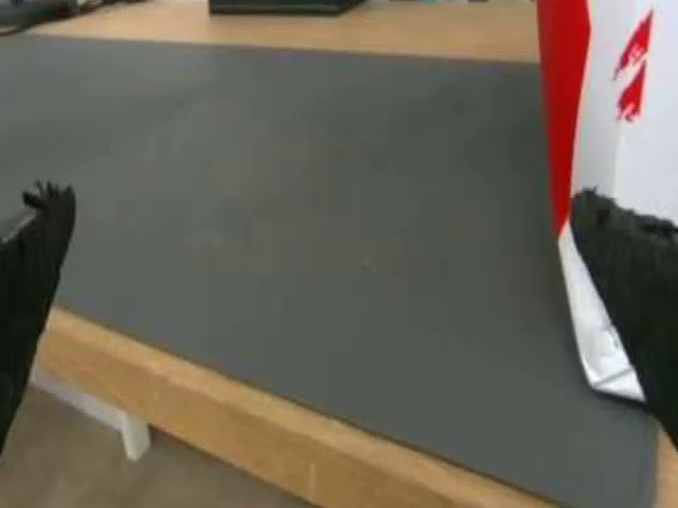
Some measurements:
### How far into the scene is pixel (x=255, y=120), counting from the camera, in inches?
18.7 in or so.

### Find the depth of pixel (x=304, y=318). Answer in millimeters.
276 mm from the camera.

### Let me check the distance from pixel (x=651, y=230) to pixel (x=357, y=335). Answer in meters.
About 0.164 m, straight-line.

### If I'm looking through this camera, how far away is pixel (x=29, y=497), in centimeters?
Looks like 124.2 cm.

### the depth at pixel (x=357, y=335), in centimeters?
The camera is 26.6 cm from pixel (x=357, y=335).

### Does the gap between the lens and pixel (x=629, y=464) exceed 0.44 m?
No.

